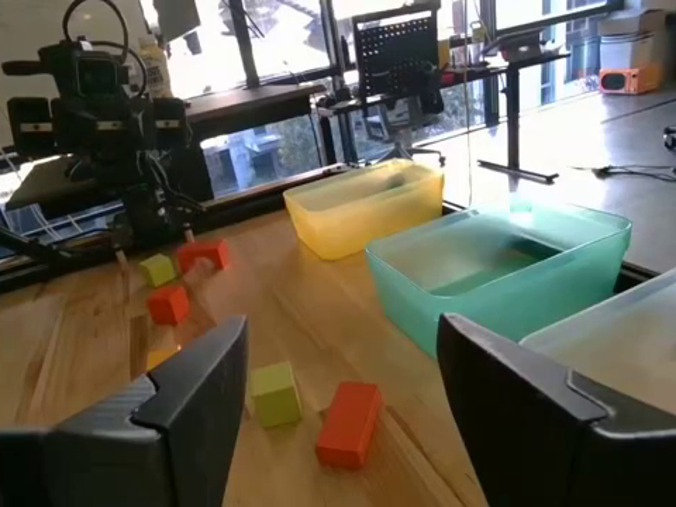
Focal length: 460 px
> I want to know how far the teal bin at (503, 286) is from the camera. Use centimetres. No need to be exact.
32 centimetres
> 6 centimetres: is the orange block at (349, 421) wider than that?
no
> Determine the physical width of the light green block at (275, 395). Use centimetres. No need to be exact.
3 centimetres
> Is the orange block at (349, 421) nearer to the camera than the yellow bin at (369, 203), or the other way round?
the orange block
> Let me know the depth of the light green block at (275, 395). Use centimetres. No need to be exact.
32 centimetres
